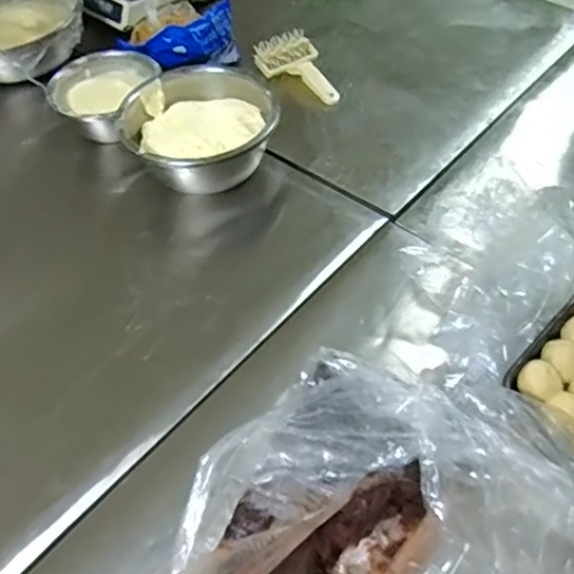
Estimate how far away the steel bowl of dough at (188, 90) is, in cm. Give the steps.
Opposite edges: (116, 122), (279, 121)
Real size ≈ 26.7 cm
Size in pixels = √((279 − 116)² + (122 − 121)²) = 163 px
Focal length ≈ 600 px
Depth = focal length × real size ÷ size in pixels = 600 × 26.7 ÷ 163 = 98.3 cm
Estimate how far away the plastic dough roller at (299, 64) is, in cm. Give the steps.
Opposite edges: (293, 29), (331, 106)
Real size ≈ 16.6 cm
Size in pixels = √((331 − 293)² + (106 − 29)²) = 86 px
Depth = focal length × real size ÷ size in pixels = 600 × 16.6 ÷ 86 = 115.8 cm
